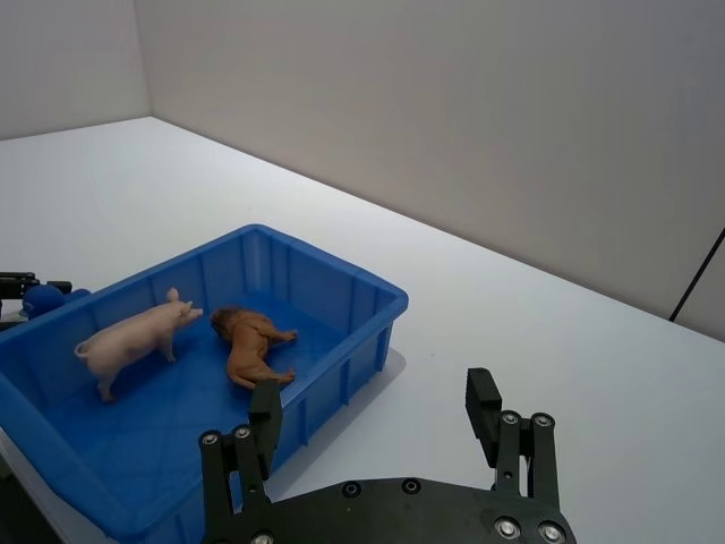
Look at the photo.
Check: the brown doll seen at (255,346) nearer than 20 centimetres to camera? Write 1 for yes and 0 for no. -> 0
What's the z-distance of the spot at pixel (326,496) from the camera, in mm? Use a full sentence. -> The spot at pixel (326,496) is at a depth of 109 millimetres.
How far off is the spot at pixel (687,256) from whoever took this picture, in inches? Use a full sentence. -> Seen from the camera, the spot at pixel (687,256) lies at a depth of 17.6 inches.
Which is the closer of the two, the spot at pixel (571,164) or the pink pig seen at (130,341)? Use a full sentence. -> Of the spot at pixel (571,164) and the pink pig seen at (130,341), nearest the camera position is the pink pig seen at (130,341).
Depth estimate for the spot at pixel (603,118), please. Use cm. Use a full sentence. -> Along the camera's viewing axis, the spot at pixel (603,118) is 44.3 centimetres out.
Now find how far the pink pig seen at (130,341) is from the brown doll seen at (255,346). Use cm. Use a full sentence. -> As the crow flies, the brown doll seen at (255,346) to the pink pig seen at (130,341) is 8.9 centimetres.
